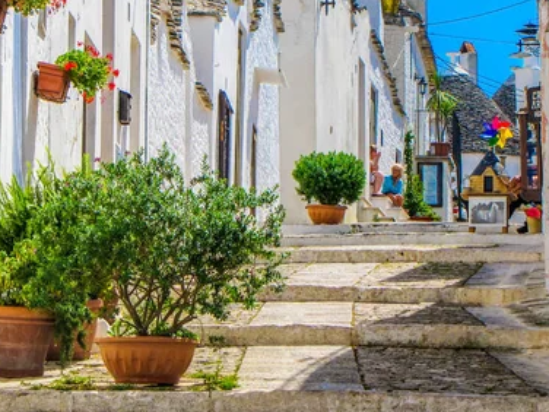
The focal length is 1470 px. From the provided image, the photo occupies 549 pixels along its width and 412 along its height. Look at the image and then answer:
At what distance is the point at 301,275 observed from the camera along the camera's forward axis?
14.8 m

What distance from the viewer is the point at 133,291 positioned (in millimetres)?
8926

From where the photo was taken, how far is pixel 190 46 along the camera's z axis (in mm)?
21068

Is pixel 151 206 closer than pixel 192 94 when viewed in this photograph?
Yes

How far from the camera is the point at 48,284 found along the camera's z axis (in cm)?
869

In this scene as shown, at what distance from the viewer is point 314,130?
3061 cm

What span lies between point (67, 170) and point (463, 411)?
6.04m

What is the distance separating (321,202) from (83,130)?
39.3 ft

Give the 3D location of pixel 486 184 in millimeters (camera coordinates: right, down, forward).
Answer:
(4786, -477, 33187)

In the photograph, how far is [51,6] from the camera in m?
11.9

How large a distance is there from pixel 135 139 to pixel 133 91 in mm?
580

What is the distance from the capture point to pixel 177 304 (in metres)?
8.79

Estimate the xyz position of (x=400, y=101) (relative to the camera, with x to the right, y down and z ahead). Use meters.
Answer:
(4.13, -3.41, 48.08)

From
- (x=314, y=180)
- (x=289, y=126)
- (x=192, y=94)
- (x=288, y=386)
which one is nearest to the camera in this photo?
(x=288, y=386)

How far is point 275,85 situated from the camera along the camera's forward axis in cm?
2897

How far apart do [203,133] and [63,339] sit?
40.7 ft

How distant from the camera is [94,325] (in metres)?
10.7

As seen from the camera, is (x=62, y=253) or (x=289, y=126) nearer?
(x=62, y=253)

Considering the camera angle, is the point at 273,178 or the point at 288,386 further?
the point at 273,178

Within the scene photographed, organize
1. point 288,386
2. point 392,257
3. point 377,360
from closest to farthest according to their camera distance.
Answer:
point 288,386 < point 377,360 < point 392,257

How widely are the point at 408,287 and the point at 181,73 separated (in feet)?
23.7

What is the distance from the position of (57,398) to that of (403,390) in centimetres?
193

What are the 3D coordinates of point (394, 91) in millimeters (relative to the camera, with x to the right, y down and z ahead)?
(3701, -3521, 45195)
